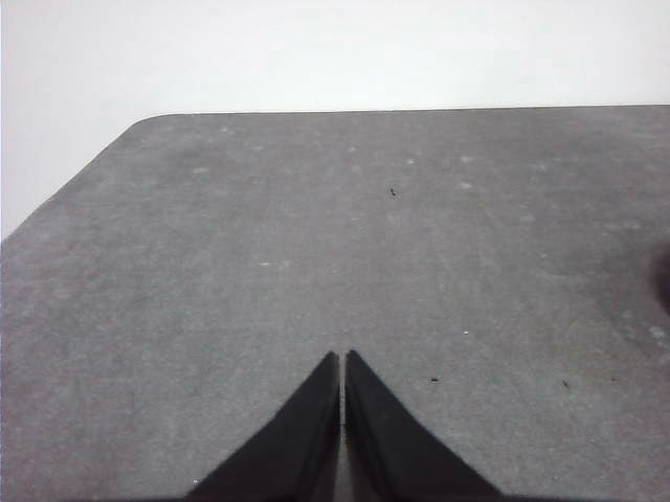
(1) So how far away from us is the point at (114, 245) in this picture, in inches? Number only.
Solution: 15.6
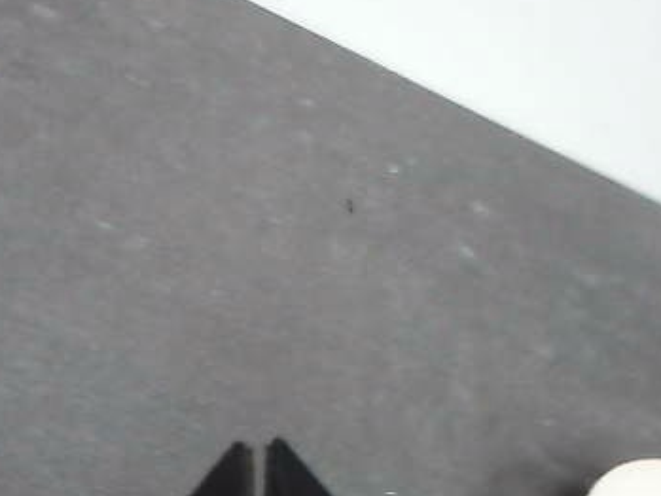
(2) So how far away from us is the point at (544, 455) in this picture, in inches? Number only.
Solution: 15.0
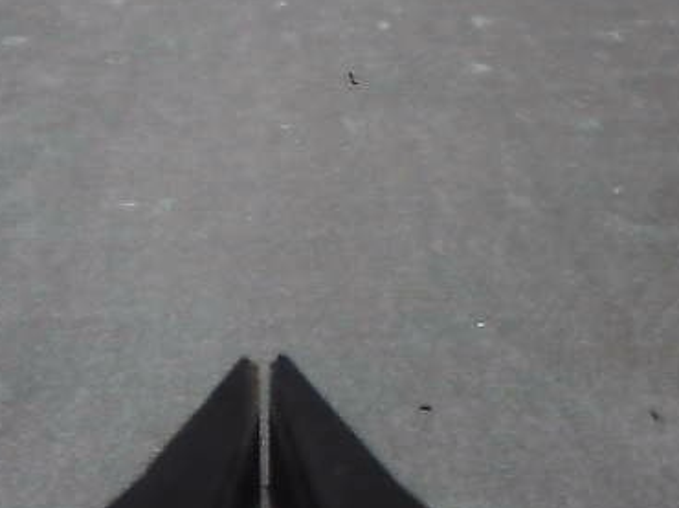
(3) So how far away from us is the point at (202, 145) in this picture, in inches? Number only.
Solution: 16.0
